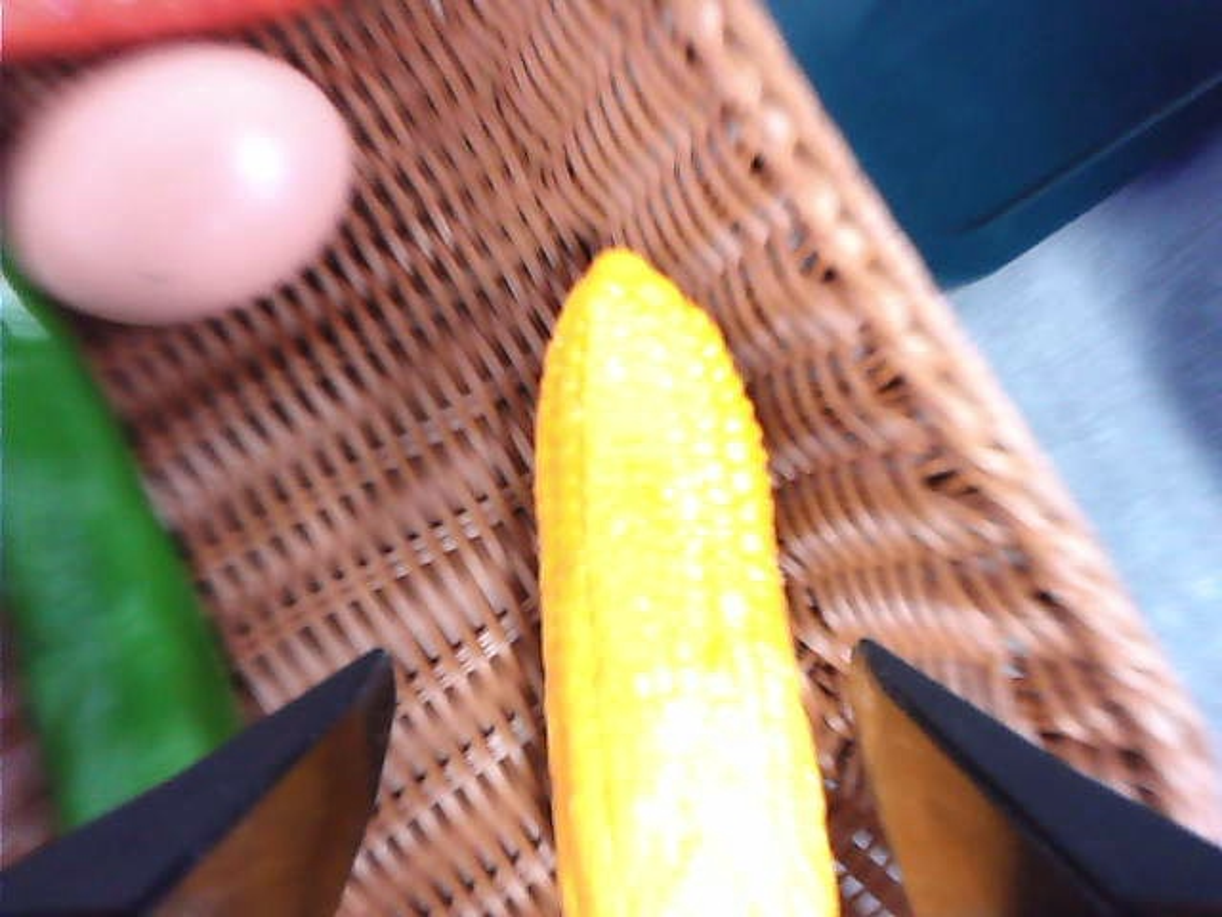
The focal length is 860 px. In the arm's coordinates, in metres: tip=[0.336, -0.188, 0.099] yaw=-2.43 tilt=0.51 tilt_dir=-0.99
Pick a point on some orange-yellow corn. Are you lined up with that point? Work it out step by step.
Orange-yellow corn: pixel (673, 633)
Spot straight below the gripper: (620, 655)
Gap right in the picture ~ 0.009 m
Gap up in the picture ~ 0.003 m
Picture right, in the arm's axes = (cos(yaw), sin(yaw)) = (cos(-2.43), sin(-2.43)) = (-0.757, -0.653)
Picture up, in the arm's axes = (-sin(yaw), cos(yaw)) = (0.653, -0.757)
Move = gap right * picture right + gap up * picture up = 0.009 * (-0.757, -0.653) + 0.003 * (0.653, -0.757) = (-0.005, -0.008) m
New position = tip + move = (0.336, -0.188) + (-0.005, -0.008) = (0.331, -0.196) m
Length of the move = sqrt((-0.005)**2 + (-0.008)**2) = 0.009 m
Lined up (within 0.02 m)? 0.009 < 0.02, so yes
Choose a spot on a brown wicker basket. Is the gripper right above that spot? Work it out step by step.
Brown wicker basket: pixel (898, 423)
Spot straight below the gripper: (620, 655)
Gap right in the picture ~ 0.048 m
Gap up in the picture ~ 0.039 m
Picture right, in the arm's axes = (cos(yaw), sin(yaw)) = (cos(-2.43), sin(-2.43)) = (-0.757, -0.653)
Picture up, in the arm's axes = (-sin(yaw), cos(yaw)) = (0.653, -0.757)
Move = gap right * picture right + gap up * picture up = 0.048 * (-0.757, -0.653) + 0.039 * (0.653, -0.757) = (-0.011, -0.061) m
New position = tip + move = (0.336, -0.188) + (-0.011, -0.061) = (0.325, -0.249) m
Length of the move = sqrt((-0.011)**2 + (-0.061)**2) = 0.062 m
Lined up (within 0.02 m)? 0.062 >= 0.02, so no
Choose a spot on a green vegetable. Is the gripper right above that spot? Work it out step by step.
Green vegetable: pixel (86, 612)
Spot straight below the gripper: (620, 655)
Gap right in the picture ~ -0.093 m
Gap up in the picture ~ 0.007 m
Picture right, in the arm's axes = (cos(yaw), sin(yaw)) = (cos(-2.43), sin(-2.43)) = (-0.757, -0.653)
Picture up, in the arm's axes = (-sin(yaw), cos(yaw)) = (0.653, -0.757)
Move = gap right * picture right + gap up * picture up = -0.093 * (-0.757, -0.653) + 0.007 * (0.653, -0.757) = (0.075, 0.055) m
New position = tip + move = (0.336, -0.188) + (0.075, 0.055) = (0.411, -0.133) m
Length of the move = sqrt(0.075**2 + 0.055**2) = 0.093 m
Lined up (within 0.02 m)? 0.093 >= 0.02, so no
